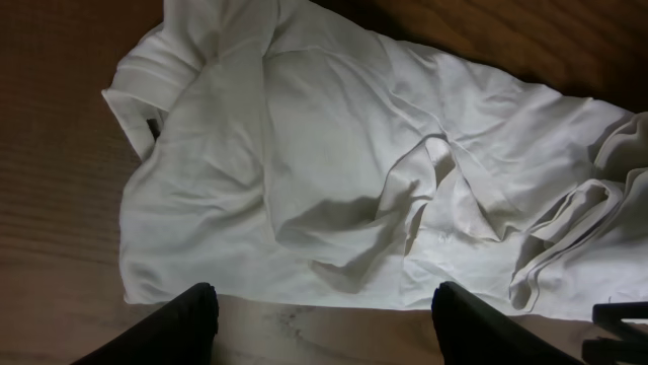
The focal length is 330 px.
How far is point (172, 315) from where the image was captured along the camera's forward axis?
7.0 centimetres

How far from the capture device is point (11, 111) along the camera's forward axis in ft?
0.553

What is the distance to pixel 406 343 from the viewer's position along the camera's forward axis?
280 millimetres

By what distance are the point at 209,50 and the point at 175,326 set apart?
145 mm

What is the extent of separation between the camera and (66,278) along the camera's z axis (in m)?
0.199

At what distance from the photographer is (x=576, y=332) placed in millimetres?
331

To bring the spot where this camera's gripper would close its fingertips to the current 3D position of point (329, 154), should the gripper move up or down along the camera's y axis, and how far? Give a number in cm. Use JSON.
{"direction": "up", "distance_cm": 4.9}

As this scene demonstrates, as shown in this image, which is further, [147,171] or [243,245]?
[243,245]

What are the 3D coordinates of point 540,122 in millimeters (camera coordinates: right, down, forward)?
(146, -42, 223)

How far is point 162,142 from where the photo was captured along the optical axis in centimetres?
16.1

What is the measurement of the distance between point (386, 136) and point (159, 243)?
0.138m

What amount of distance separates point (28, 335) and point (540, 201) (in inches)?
13.98

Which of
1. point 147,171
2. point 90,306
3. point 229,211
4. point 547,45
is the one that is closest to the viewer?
point 147,171

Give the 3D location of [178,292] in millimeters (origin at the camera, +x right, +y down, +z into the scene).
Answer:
(-89, 66, 196)

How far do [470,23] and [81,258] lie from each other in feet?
0.936

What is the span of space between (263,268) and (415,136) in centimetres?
12.3

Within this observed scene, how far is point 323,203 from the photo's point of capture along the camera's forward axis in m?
0.192

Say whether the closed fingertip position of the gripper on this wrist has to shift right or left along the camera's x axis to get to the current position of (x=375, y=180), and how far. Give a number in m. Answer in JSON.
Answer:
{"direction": "right", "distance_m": 0.030}

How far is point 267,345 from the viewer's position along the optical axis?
0.248 metres

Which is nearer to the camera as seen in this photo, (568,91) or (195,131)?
(195,131)

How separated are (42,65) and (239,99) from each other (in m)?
0.104

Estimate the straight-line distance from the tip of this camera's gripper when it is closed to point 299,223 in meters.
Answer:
0.098

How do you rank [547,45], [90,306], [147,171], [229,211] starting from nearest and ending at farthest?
[147,171]
[229,211]
[90,306]
[547,45]

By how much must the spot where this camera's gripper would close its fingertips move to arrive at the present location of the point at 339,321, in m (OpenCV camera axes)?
(0.011, 0.075, 0.162)

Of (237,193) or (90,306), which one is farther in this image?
(90,306)

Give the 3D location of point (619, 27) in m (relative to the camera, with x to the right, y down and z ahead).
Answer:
(0.215, -0.114, 0.240)

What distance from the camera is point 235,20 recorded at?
0.164m
